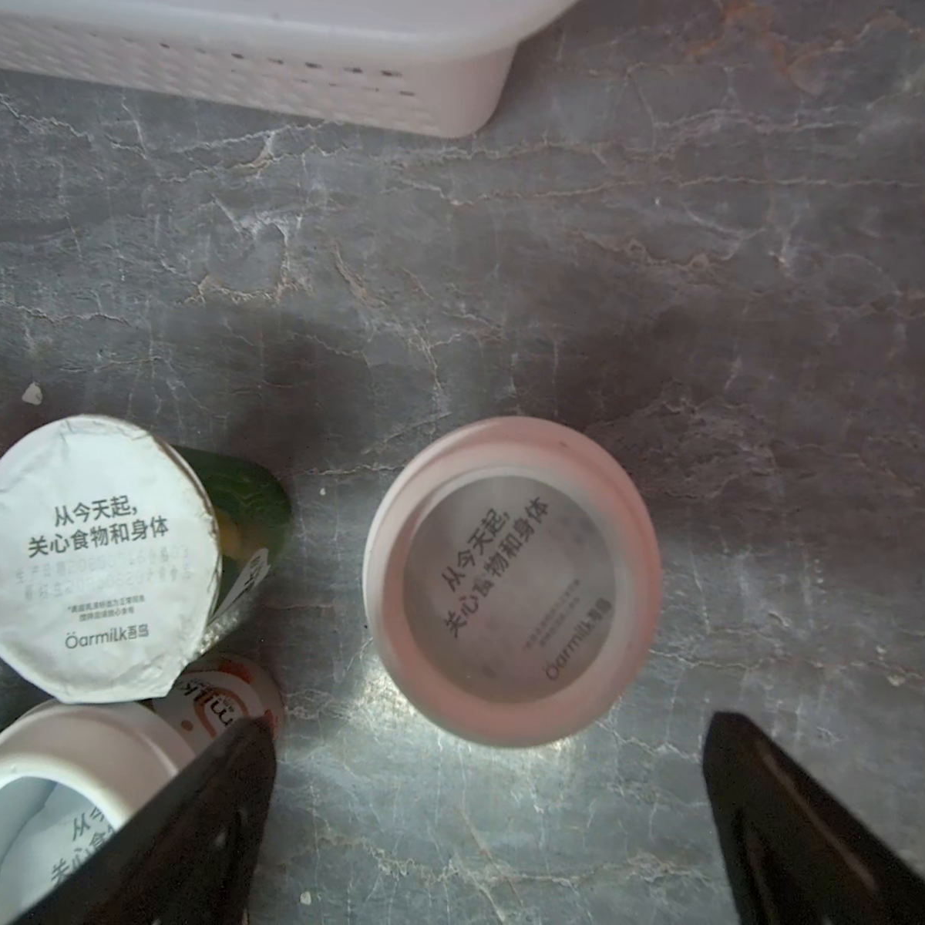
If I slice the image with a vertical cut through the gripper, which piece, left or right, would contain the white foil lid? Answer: left
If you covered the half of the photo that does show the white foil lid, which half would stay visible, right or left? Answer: right
